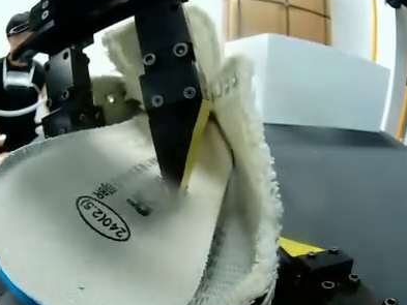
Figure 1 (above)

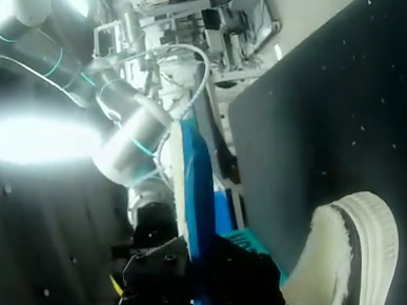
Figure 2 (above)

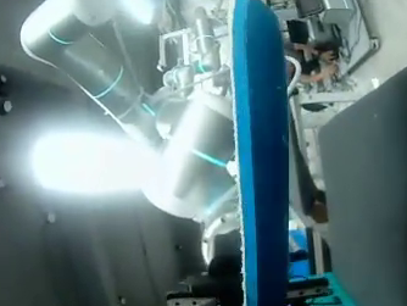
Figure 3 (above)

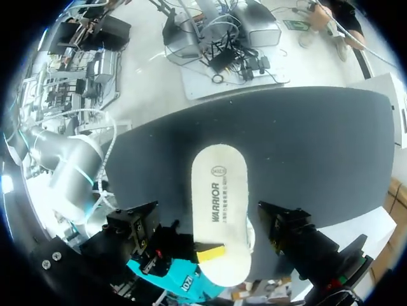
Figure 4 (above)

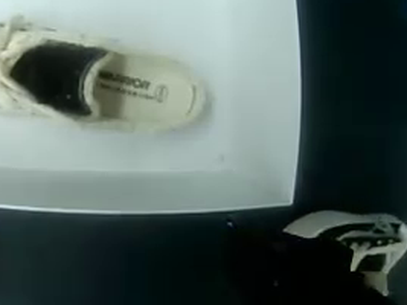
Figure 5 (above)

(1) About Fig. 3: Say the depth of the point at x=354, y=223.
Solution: 40.6 cm.
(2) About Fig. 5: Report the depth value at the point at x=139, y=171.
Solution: 34.4 cm.
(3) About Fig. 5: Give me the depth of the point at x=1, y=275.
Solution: 31.5 cm.
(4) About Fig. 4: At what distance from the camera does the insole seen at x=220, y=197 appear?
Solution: 15.1 cm.
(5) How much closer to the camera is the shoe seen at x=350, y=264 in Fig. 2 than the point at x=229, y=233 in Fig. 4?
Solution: 3.5 cm.
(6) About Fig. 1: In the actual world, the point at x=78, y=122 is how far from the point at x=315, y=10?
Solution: 175.6 cm.
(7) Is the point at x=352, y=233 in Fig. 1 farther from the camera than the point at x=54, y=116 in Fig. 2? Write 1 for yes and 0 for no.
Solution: 0
